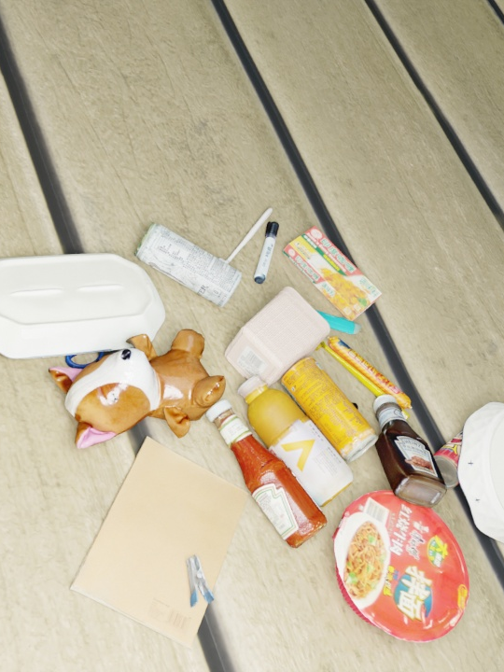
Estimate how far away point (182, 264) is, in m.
1.178
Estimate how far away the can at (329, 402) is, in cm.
115.7
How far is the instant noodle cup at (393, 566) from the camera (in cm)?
107.7
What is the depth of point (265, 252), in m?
1.311
